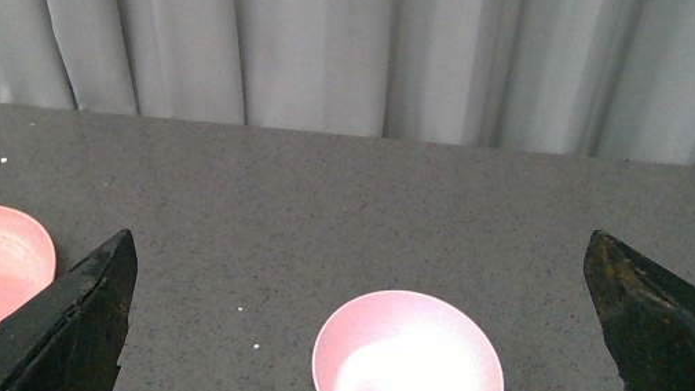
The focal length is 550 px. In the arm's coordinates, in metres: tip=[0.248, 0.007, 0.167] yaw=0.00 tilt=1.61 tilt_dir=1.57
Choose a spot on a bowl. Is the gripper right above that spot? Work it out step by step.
Bowl: pixel (406, 369)
Where the gripper would land: below the image
Offset right in the image ~ 0.059 m
Offset up in the image ~ 0.193 m
Image right, in the arm's axes = (cos(yaw), sin(yaw)) = (cos(0.00), sin(0.00)) = (1.000, 0.000)
Image up, in the arm's axes = (-sin(yaw), cos(yaw)) = (0.000, 1.000)
Move = offset right * image right + offset up * image up = 0.059 * (1.000, 0.000) + 0.193 * (0.000, 1.000) = (0.059, 0.193) m
New position = tip + move = (0.248, 0.007) + (0.059, 0.193) = (0.307, 0.200) m
Length of the move = sqrt(0.059**2 + 0.193**2) = 0.202 m
Lined up (within 0.02 m)? 0.202 >= 0.02, so no
